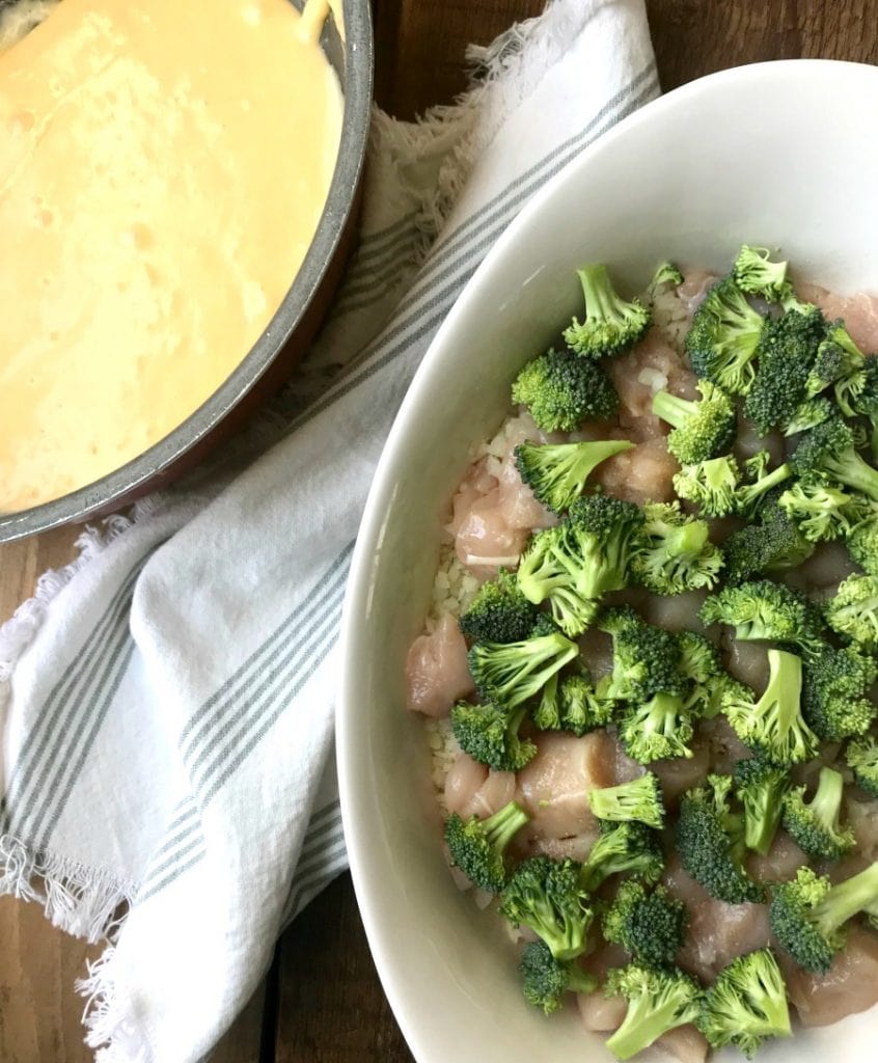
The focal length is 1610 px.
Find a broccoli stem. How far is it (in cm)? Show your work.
Location: (828, 798)
Edge pixels: (827, 828), (830, 767)
Apparent size = √((830 − 827)² + (828 − 767)²) = 61 px
Actual size ≈ 2.0 cm
Depth = focal length × actual size ÷ apparent size = 1610 × 2.0 ÷ 61 = 52.8 cm
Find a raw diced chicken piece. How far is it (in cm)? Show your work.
Location: (714, 926)
Edge pixels: (665, 869), (740, 955)
Apparent size = √((740 − 665)² + (955 − 869)²) = 114 px
Actual size ≈ 3.7 cm
Depth = focal length × actual size ÷ apparent size = 1610 × 3.7 ÷ 114 = 52.3 cm
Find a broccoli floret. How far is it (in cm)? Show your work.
Location: (714, 842)
Edge pixels: (700, 787), (732, 903)
Apparent size = √((732 − 700)² + (903 − 787)²) = 120 px
Actual size ≈ 3.9 cm
Depth = focal length × actual size ÷ apparent size = 1610 × 3.9 ÷ 120 = 52.3 cm
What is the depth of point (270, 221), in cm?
55.5
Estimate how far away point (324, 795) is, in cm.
58.3
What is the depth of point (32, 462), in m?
0.573
